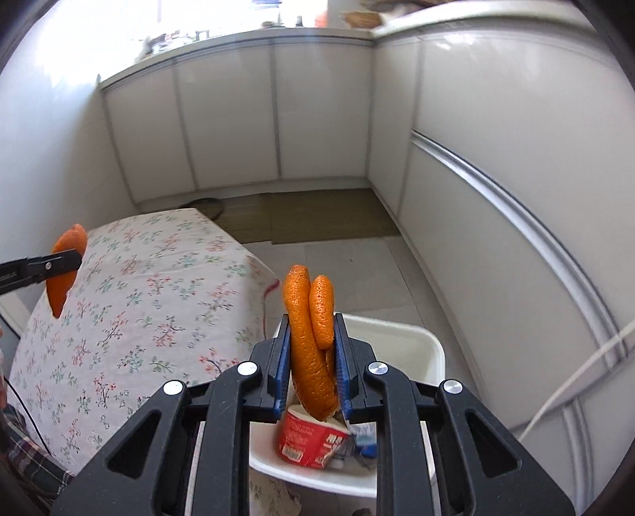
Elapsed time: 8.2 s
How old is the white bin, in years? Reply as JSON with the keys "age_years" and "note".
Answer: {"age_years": null, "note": "The bin's age can't be told from the photo."}
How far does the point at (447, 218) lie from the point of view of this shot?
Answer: 51.6 centimeters
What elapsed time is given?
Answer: The elapsed time given is 8.2 s.
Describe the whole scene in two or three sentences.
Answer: A wide-angle view shows a room with pale cabinets, a counter along the walls and a tiled floor with a brownish mat. In front, a dark gripper holds an orange, elongated object above a white bin with rubbish in it. To the left is a surface covered with floral fabric, with another gripper holding an orange item at the edge.
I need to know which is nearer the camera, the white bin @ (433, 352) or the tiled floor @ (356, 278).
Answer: The white bin
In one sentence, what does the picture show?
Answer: The picture shows a black gripper holding an orange, elongated object over a white bin in a room with pale cabinets.
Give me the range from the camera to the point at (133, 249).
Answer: 43.7 centimeters
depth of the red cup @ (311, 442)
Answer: 30.4 centimeters
